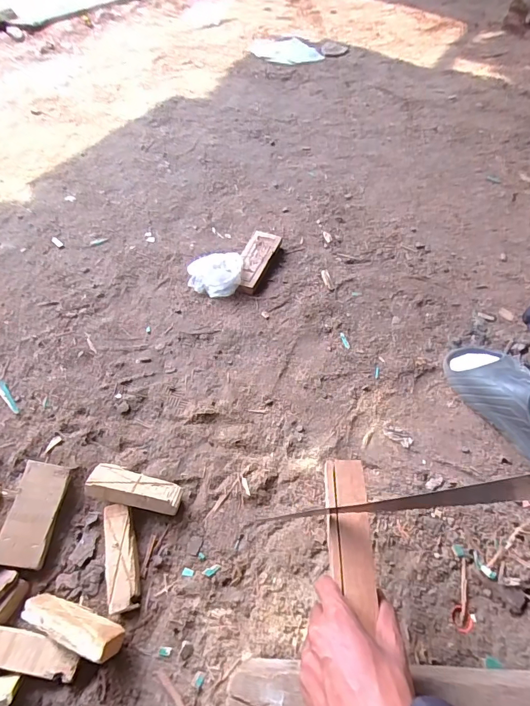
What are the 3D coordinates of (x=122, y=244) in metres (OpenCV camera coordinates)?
(-0.302, -0.230, 0.835)

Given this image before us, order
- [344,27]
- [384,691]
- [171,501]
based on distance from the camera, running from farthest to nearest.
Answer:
[344,27], [171,501], [384,691]

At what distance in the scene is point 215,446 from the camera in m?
0.608

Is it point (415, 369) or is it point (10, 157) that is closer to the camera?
point (415, 369)

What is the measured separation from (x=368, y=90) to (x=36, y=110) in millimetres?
979

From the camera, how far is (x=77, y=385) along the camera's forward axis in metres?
0.640

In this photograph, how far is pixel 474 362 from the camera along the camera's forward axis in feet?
2.195

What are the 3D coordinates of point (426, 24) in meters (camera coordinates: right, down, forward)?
(0.598, -1.218, 1.459)

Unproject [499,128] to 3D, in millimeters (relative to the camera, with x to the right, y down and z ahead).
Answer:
(664, -633, 1112)

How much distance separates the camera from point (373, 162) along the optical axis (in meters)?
1.048

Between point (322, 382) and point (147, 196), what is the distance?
616 mm

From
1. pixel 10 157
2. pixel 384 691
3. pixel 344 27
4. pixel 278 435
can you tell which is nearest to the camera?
pixel 384 691

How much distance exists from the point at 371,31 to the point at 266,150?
829mm

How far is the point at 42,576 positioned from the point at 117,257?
1.887ft

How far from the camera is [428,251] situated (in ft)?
2.816

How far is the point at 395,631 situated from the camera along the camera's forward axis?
349 mm

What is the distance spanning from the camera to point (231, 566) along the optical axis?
516mm

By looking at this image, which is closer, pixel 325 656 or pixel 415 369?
pixel 325 656

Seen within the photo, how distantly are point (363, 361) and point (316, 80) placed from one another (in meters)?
1.060

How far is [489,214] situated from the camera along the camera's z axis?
3.057ft

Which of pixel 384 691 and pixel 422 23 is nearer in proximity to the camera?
pixel 384 691

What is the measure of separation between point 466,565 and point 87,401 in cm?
59.4

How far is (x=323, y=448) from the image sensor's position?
617 millimetres
